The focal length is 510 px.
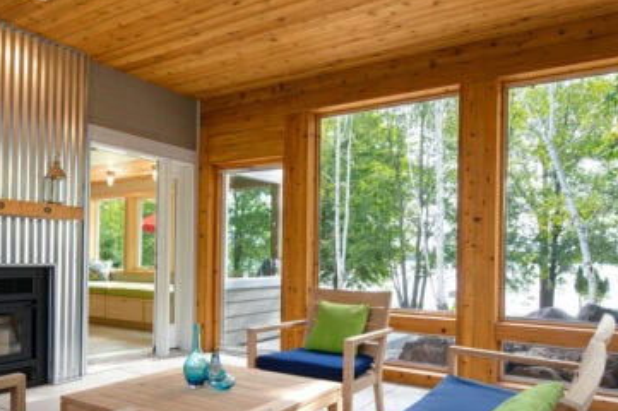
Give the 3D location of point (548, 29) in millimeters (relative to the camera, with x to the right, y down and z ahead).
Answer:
(1740, -1258, 3929)

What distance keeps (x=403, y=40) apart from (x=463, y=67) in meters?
0.53

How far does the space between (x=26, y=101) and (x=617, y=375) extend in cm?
484

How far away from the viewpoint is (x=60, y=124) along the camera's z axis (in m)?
4.27

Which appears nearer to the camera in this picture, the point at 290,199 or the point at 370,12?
the point at 370,12

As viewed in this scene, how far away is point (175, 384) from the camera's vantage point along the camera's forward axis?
8.33ft

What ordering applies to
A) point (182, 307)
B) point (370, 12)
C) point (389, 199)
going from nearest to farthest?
point (370, 12) < point (389, 199) < point (182, 307)

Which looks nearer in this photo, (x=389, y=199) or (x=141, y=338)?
(x=389, y=199)

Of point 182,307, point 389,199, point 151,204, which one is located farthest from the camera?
point 151,204

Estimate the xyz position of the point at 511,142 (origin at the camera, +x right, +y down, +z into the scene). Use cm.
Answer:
(157, -47, 411)

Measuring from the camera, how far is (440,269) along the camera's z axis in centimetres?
432

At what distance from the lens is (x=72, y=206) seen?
13.9 ft

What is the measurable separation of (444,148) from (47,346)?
3678 mm

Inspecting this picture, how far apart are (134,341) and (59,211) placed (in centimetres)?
256

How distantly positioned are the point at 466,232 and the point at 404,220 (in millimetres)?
599

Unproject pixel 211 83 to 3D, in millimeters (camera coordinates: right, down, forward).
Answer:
(-974, -1196, 5209)

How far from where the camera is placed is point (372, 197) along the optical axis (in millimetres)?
4702

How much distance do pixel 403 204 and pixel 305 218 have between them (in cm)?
93

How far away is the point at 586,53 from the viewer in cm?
379

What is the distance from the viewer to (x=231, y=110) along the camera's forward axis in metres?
5.50

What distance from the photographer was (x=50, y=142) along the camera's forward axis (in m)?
4.17

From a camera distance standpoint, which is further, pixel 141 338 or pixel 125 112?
pixel 141 338

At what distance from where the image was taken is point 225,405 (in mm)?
2216
